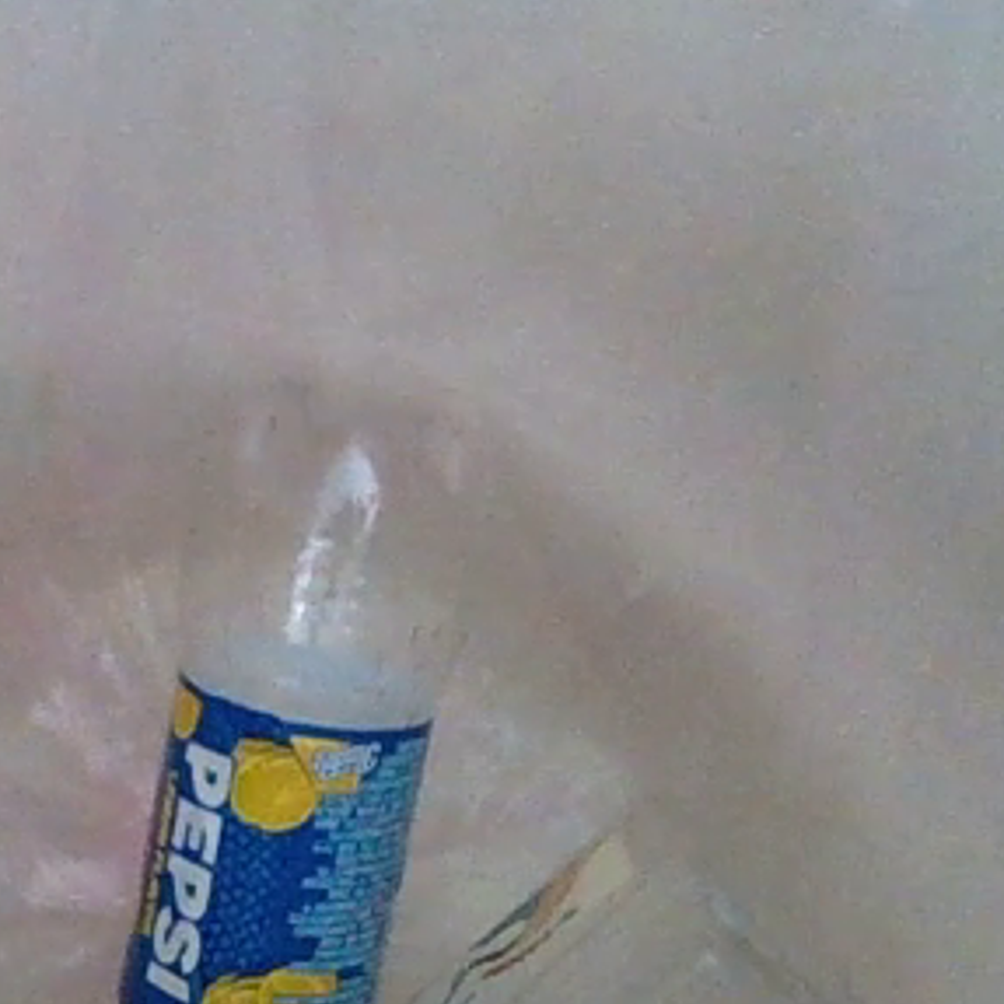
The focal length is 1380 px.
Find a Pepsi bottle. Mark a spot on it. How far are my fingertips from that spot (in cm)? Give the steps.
Where the fingertips would meet: pixel (354, 897), depth ≈ 9.3 cm
Pepsi bottle: pixel (274, 883), depth ≈ 27.8 cm
Ahead = object depth - fingertip depth = 27.8 - 9.3 = 18.5 cm
Right of the fingertips ≈ -1.3 cm
Down from the fingertips ≈ 6.6 cm
Total distance = sqrt(ahead^2 + right^2 + down^2) = sqrt(18.5^2 + (-1.3)^2 + 6.6^2) = 19.7 cm
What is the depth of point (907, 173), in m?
0.17
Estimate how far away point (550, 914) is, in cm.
26.6
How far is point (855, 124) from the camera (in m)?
0.17
